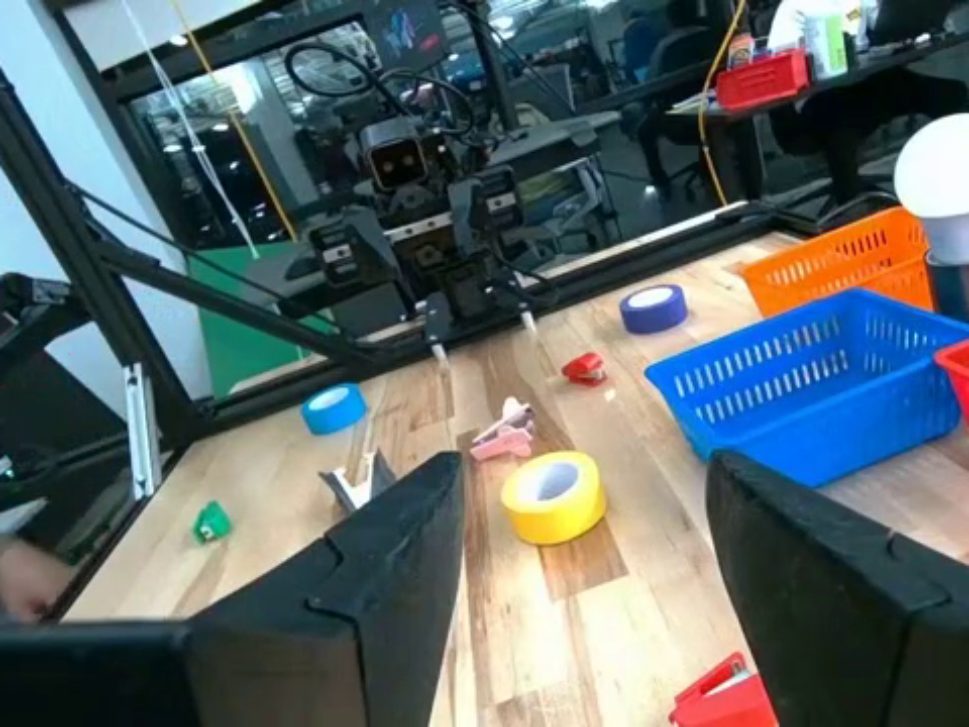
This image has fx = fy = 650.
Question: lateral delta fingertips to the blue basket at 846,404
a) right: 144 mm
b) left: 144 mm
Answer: a

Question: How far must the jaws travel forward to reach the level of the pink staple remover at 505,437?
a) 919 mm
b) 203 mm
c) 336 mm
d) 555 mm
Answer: c

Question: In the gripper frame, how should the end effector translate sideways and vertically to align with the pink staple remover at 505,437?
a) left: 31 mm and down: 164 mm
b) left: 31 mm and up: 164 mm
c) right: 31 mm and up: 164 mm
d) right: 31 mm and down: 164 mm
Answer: a

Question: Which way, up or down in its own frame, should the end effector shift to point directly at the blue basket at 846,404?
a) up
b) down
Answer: b

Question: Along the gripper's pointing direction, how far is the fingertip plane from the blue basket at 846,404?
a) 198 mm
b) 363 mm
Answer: a

